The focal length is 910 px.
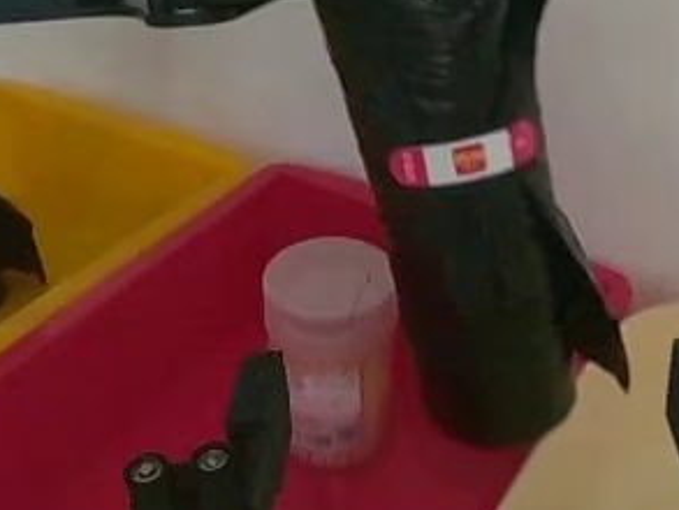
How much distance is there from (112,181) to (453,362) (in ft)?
0.954

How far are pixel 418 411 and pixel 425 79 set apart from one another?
0.222 meters

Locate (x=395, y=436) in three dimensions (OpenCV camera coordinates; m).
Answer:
(0.024, 0.075, 0.387)

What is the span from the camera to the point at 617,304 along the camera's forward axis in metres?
0.352

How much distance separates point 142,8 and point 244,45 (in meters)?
0.255

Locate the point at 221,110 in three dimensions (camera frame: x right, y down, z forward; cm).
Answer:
(-5.9, -7.3, 46.2)

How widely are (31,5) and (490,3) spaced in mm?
95

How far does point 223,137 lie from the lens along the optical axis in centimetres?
47.1

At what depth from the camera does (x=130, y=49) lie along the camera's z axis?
0.477m

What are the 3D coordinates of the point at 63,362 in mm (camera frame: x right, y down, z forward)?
(-98, 38, 346)

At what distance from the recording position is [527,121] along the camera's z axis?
0.215 meters

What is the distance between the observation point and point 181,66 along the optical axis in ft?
1.518

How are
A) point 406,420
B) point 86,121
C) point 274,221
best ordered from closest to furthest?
point 406,420
point 274,221
point 86,121

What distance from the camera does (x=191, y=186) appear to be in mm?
457

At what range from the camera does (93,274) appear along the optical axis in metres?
0.368

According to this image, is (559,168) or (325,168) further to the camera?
(325,168)

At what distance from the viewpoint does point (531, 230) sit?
228mm

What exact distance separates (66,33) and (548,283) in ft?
1.156

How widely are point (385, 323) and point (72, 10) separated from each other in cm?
18.3

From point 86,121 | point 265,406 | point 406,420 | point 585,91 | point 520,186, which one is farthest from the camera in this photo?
point 86,121

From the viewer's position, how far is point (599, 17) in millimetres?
331

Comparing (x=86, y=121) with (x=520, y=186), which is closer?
(x=520, y=186)

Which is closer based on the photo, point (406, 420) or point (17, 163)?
point (406, 420)
